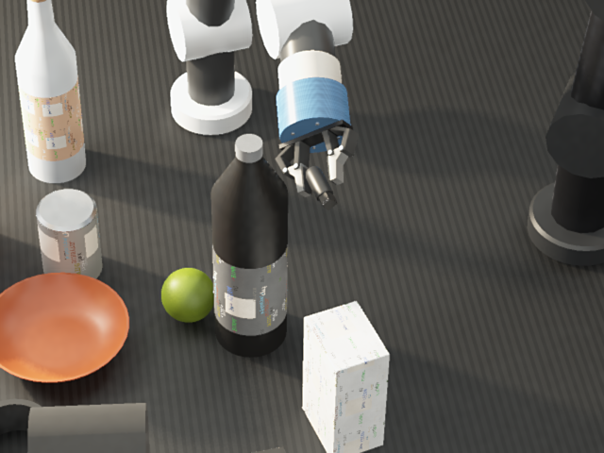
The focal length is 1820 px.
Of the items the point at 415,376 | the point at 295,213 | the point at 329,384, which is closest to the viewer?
the point at 329,384

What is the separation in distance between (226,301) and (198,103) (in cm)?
42.0

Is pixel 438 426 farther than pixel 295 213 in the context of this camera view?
No

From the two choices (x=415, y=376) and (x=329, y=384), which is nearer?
(x=329, y=384)

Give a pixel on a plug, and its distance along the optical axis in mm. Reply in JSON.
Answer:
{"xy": [321, 187], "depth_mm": 2052}

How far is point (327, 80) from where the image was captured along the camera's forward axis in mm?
2084

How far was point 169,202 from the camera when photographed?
7.848 ft

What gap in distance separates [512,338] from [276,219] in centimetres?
36.6

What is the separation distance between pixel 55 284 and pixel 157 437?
0.852ft

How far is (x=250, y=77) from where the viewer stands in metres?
2.572

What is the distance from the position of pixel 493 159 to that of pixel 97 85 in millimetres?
564

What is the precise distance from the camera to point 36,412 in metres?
1.690

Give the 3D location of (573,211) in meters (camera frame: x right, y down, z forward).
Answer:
(0.342, -0.018, 2.291)

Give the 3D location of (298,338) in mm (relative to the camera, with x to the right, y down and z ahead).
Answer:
(-4, 137, 2227)

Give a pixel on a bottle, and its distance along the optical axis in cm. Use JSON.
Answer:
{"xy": [250, 253], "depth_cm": 207.6}

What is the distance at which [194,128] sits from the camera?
8.132 ft

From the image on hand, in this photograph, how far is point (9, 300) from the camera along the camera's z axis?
2.231 meters

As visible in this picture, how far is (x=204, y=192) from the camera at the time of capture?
2407 mm

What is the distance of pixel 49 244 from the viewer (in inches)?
87.68
